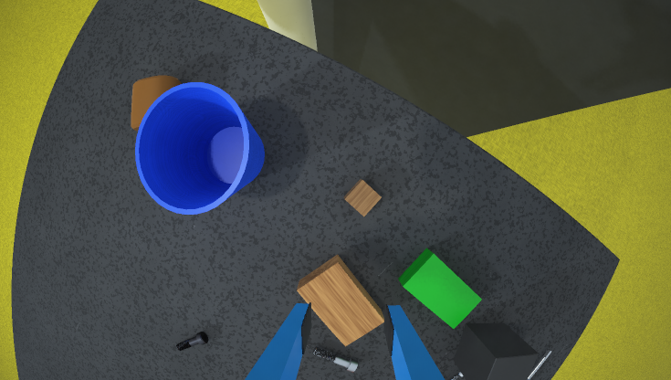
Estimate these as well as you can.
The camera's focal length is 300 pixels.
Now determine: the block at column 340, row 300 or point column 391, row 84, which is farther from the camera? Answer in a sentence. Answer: Between the block at column 340, row 300 and point column 391, row 84, the more distant from the lens is point column 391, row 84.
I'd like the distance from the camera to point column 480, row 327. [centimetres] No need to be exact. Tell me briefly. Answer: Point column 480, row 327 sits 24 centimetres from the camera.
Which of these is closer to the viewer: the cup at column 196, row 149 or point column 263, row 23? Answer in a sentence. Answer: Of the cup at column 196, row 149 and point column 263, row 23, the shallower in depth is the cup at column 196, row 149.
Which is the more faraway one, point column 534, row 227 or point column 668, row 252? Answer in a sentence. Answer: Of point column 534, row 227 and point column 668, row 252, the one with the larger depth is point column 668, row 252.
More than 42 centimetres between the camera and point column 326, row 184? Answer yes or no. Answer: no
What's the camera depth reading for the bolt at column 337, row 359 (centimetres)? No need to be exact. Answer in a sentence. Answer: Relative to the camera, the bolt at column 337, row 359 sits at a depth of 24 centimetres.
